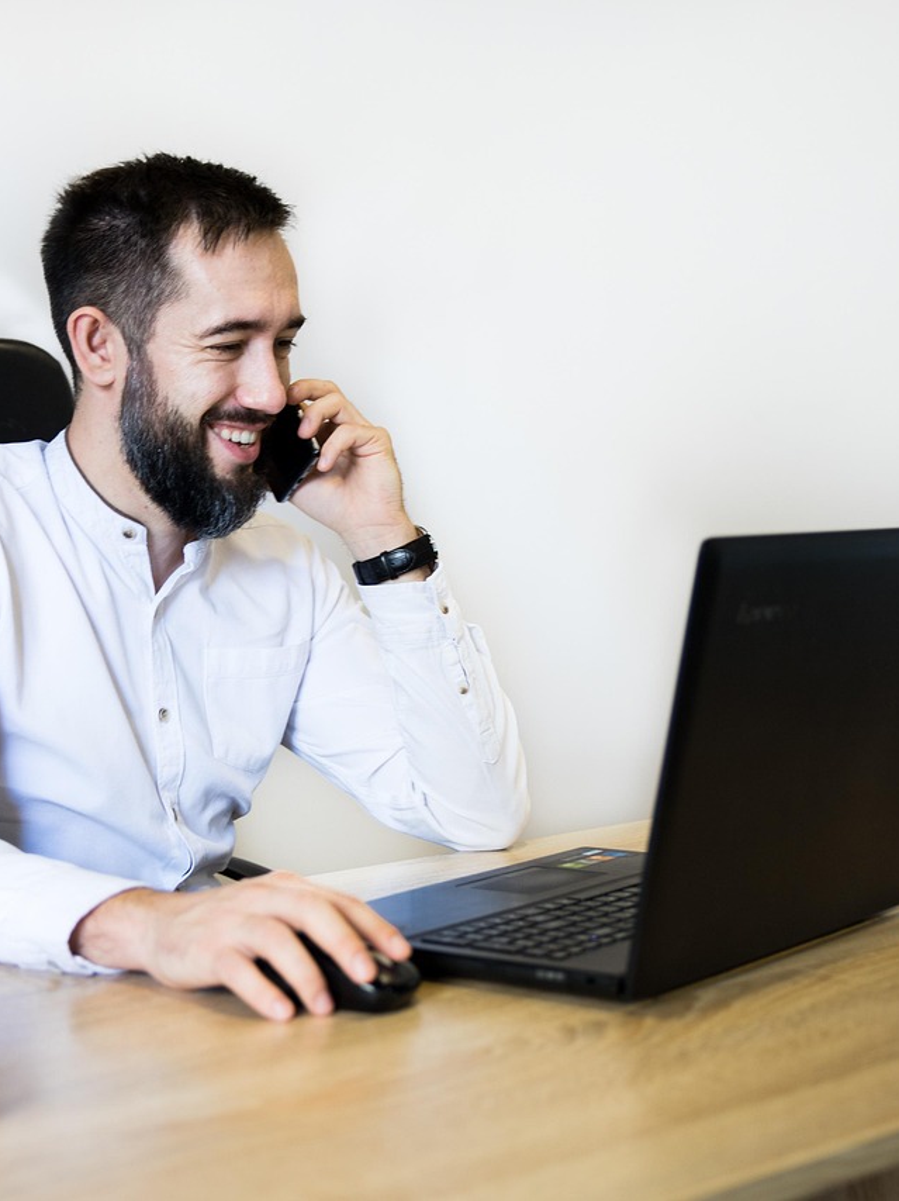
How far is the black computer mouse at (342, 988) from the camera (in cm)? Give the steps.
Edge pixels: (258, 961), (412, 999)
Actual span ≈ 9.7 cm
Span in the image = √((412 - 258)² + (999 - 961)²) = 159 px
Focal length ≈ 1500 px
Distance = focal length × actual span / span in the image = 1500 × 9.7 / 159 = 91.5 cm
